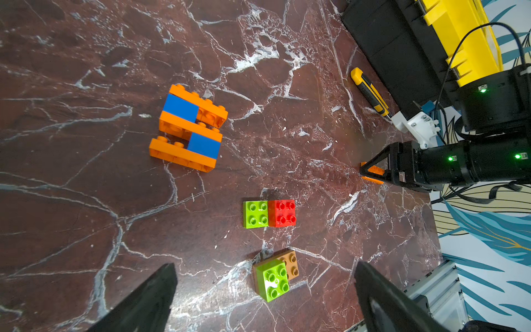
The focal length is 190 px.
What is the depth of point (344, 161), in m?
0.37
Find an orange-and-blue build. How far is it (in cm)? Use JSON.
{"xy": [192, 119], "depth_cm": 19.9}
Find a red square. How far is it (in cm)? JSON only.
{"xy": [281, 209], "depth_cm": 23.4}
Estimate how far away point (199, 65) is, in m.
0.25
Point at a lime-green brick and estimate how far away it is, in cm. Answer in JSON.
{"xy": [271, 273], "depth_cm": 21.3}
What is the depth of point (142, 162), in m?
0.20
